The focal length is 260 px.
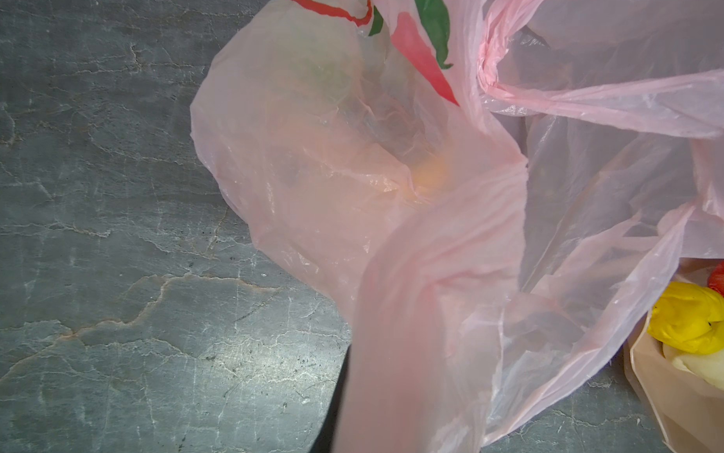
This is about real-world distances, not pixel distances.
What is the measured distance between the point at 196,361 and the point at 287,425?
86 millimetres

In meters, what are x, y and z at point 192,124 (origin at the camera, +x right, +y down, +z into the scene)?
(-0.132, -0.075, 0.203)

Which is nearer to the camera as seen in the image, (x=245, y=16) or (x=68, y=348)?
(x=68, y=348)

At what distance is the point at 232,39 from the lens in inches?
8.31

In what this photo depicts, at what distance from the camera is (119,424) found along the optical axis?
0.19m

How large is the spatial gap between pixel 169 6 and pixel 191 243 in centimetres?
17.7

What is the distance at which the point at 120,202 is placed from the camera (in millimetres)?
192

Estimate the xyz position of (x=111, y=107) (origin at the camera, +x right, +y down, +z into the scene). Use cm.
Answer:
(-18.5, -8.2, 19.1)

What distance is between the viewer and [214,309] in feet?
0.68

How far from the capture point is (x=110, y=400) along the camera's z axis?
19.0 centimetres

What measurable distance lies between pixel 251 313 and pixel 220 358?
0.122 ft

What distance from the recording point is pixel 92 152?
0.19m

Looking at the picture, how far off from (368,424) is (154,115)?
0.795 ft

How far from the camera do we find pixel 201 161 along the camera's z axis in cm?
20.3

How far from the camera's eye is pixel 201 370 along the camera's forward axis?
204 mm

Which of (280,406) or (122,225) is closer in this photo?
(122,225)

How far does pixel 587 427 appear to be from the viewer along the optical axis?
292mm

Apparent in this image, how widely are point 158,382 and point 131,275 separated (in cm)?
7.5

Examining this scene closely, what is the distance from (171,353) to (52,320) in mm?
76

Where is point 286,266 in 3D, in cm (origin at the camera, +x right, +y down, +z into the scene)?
(-6.1, 3.0, 21.5)
